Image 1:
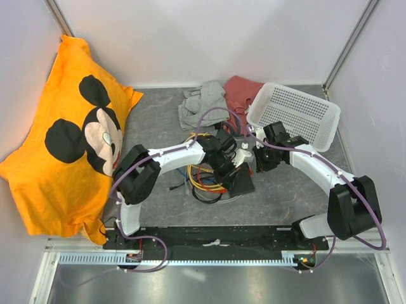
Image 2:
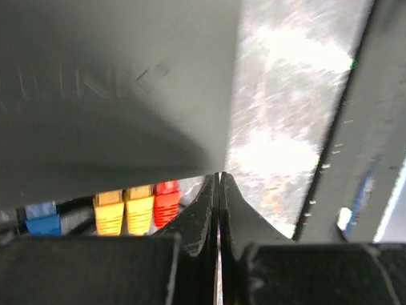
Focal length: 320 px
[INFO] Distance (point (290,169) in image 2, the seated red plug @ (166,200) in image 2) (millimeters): 104
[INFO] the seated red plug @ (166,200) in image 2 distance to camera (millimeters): 175
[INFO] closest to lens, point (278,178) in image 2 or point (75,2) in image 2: point (75,2) in image 2
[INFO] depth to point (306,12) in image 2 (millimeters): 191
